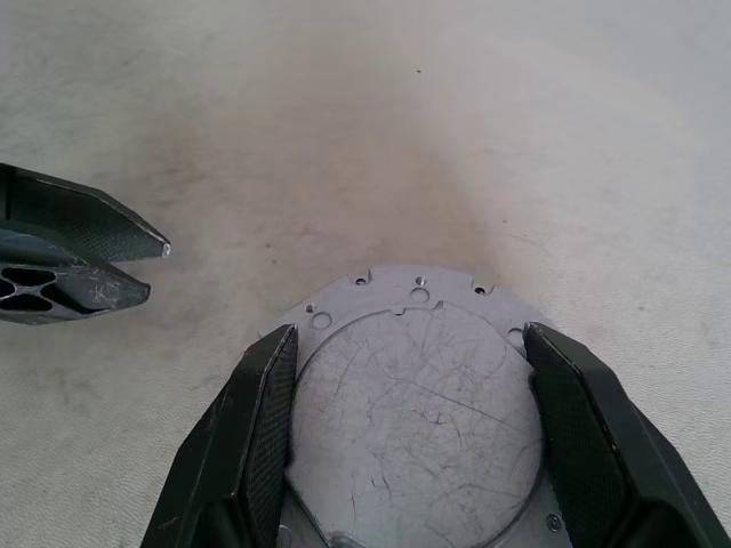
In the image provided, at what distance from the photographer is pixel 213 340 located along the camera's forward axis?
133mm

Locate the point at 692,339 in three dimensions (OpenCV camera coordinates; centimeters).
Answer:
(9.5, 1.9, 12.9)

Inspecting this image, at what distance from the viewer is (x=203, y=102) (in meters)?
0.212

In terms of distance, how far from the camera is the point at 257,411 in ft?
0.239

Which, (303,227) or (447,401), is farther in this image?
(303,227)

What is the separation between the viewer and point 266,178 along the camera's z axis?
0.580 feet

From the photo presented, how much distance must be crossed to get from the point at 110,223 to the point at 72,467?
0.231ft

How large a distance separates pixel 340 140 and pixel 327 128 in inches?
0.45

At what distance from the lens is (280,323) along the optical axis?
11.2 cm

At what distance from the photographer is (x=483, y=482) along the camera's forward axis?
0.084 m

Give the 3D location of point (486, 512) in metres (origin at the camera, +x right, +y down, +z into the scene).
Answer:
(0.023, 0.043, 0.081)

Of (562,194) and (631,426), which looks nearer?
(631,426)

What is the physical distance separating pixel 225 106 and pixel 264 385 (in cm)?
16.8

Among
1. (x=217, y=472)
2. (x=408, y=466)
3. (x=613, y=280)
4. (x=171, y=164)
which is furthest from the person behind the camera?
(x=171, y=164)

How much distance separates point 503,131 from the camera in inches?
7.31

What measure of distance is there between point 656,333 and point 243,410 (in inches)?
4.69

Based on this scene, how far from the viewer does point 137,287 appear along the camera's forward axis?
12.0 cm

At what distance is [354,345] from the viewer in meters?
0.102

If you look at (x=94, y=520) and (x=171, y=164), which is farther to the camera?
(x=171, y=164)

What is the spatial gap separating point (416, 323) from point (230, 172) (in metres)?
0.112

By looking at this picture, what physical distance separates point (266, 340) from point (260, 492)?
3.2 centimetres

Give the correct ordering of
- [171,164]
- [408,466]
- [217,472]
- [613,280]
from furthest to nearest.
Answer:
1. [171,164]
2. [613,280]
3. [408,466]
4. [217,472]

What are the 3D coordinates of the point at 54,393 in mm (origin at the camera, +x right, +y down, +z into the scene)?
(-85, 33, 125)
